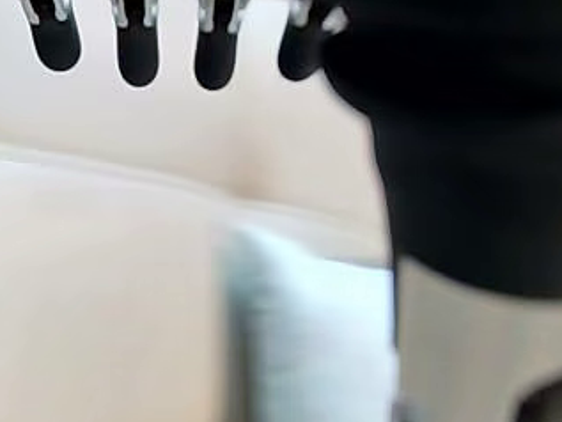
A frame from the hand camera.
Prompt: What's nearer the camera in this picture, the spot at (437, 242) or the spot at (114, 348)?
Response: the spot at (437, 242)

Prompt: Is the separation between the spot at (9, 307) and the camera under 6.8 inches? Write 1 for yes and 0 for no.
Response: 0

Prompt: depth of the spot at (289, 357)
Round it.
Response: 16 inches

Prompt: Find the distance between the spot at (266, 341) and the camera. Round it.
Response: 15 inches

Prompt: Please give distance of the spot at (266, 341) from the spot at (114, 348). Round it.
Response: 5 inches

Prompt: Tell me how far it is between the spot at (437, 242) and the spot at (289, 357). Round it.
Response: 13 inches

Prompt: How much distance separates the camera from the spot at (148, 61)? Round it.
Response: 7 inches

